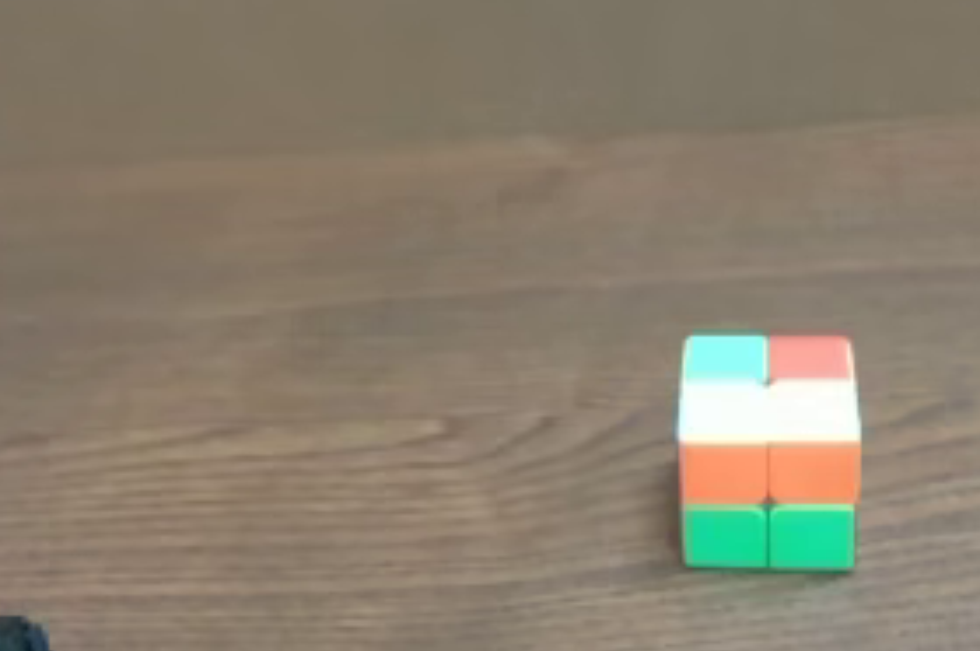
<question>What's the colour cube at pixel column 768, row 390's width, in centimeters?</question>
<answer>4.8 centimeters.</answer>
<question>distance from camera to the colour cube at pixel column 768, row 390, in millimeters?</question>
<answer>321 millimeters.</answer>
